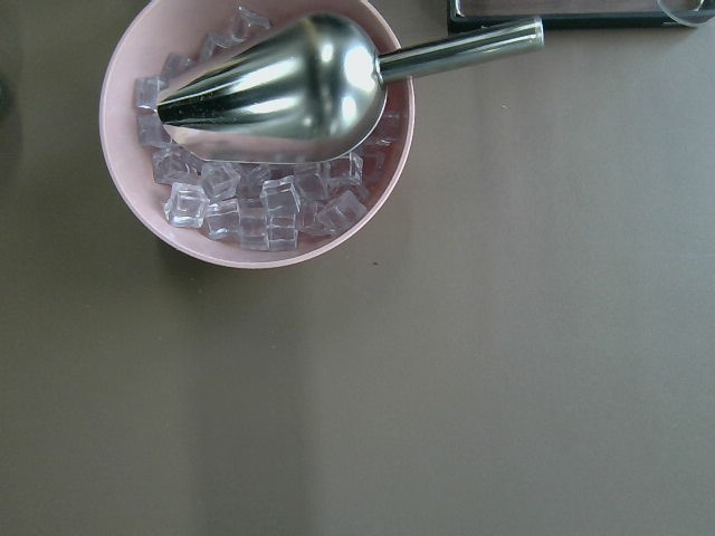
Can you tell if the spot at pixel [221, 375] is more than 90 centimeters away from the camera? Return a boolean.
False

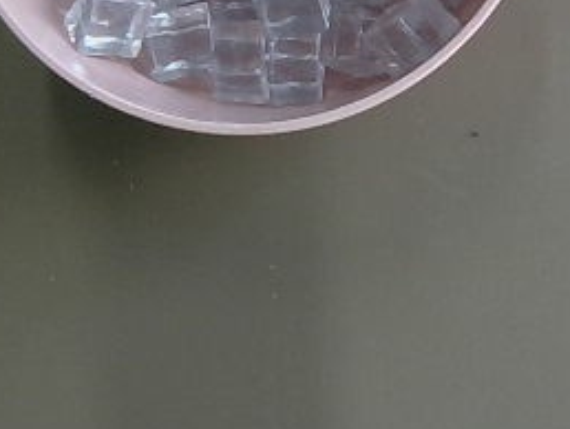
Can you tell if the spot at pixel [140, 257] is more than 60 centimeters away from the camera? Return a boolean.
False

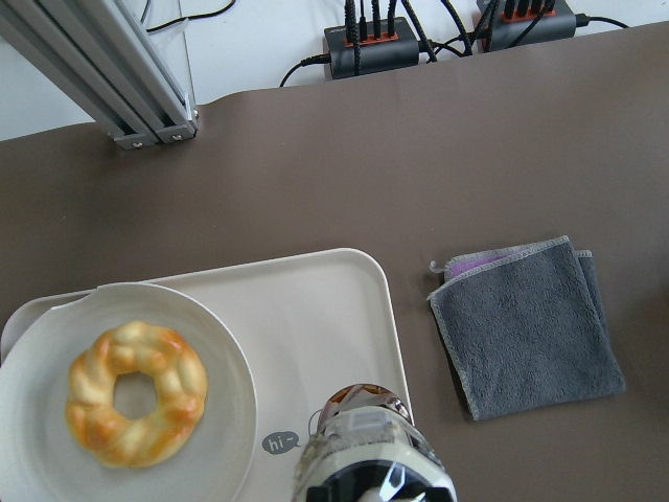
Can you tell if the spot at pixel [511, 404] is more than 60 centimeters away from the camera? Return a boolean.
False

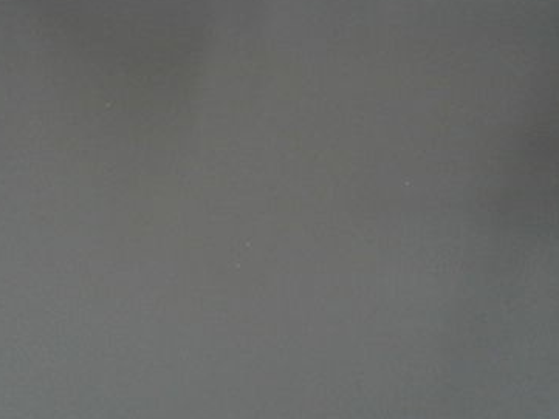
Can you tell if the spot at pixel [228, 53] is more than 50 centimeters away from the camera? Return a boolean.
False

